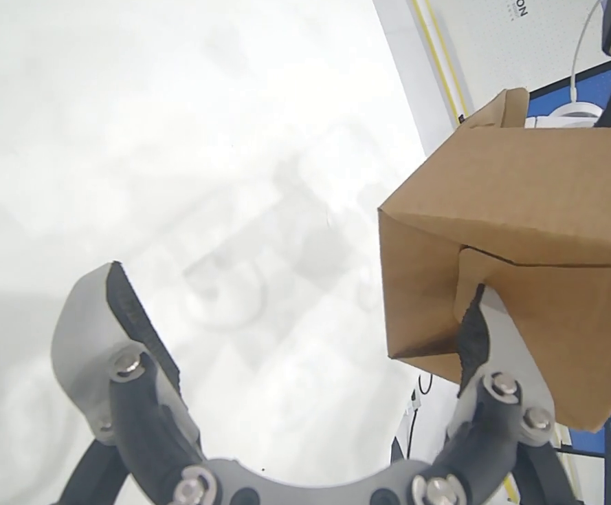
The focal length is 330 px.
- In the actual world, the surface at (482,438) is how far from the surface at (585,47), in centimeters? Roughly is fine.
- I get 307 centimeters.
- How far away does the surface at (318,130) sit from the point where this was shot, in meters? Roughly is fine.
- Somewhere near 0.39 meters.
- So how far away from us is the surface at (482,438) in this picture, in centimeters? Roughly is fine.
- 7 centimeters or so.
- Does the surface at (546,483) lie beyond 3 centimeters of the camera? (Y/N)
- Y
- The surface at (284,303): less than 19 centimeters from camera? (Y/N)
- N
